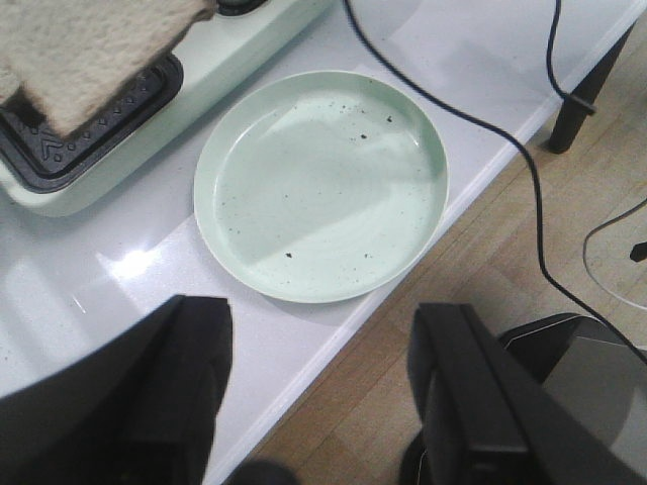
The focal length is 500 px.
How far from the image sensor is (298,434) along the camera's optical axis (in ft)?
3.283

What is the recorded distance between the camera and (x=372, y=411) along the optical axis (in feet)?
3.287

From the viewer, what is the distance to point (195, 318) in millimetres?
102

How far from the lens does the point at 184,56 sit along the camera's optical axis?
1.198 feet

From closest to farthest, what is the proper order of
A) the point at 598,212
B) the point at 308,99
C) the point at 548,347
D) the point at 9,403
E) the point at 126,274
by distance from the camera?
the point at 9,403 < the point at 126,274 < the point at 308,99 < the point at 548,347 < the point at 598,212

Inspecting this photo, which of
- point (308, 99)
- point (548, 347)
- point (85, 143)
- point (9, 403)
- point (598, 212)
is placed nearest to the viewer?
point (9, 403)

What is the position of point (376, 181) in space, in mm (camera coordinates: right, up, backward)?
(39, 30, -368)

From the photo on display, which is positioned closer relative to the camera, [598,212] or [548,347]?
[548,347]

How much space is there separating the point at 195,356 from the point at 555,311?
1.057 m

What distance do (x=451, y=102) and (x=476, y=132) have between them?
3.3cm

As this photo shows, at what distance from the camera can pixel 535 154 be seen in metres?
1.141

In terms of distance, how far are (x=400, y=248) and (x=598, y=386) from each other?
0.492 meters

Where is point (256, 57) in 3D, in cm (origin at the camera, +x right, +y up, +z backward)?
(-5.2, 12.6, -38.3)

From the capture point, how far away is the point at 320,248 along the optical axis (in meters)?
0.356

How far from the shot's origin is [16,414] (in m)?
0.068

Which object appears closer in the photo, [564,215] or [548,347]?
[548,347]

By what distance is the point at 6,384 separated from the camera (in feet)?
1.154

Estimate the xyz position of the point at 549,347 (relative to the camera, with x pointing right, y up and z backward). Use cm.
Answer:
(38.8, -21.5, -86.6)

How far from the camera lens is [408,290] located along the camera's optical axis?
42.27 inches

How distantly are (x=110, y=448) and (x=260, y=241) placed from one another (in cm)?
28.9

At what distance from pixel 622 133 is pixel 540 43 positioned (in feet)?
2.889

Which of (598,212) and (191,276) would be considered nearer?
(191,276)

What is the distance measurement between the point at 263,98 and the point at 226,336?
0.314 meters
